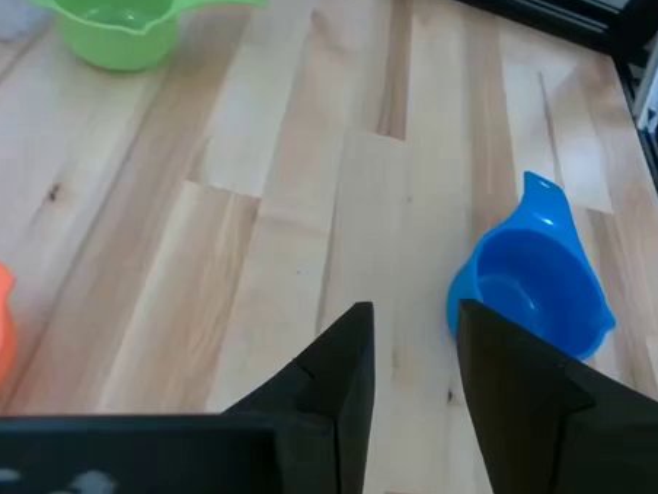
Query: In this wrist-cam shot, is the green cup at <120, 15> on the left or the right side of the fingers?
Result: The answer is left.
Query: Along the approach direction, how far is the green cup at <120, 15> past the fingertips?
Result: That'd be 9.4 inches.
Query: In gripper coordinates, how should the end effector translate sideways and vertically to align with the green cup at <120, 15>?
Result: It's 6.9 inches left and 3.5 inches up in the gripper's frame.
